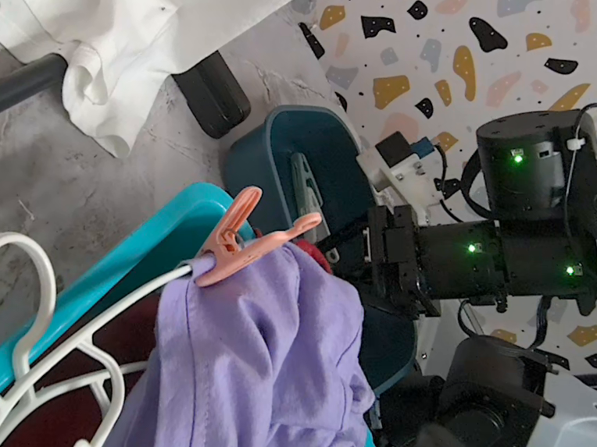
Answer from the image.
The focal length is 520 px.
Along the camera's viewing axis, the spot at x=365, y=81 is 76.6 cm out.
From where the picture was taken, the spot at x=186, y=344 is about 25.4 cm away.
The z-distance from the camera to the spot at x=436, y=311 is 49.6 cm.
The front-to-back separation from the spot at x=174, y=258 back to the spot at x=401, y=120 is 45.4 cm.
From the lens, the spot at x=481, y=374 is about 50.4 cm away.
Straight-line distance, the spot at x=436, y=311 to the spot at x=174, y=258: 25.9 cm.
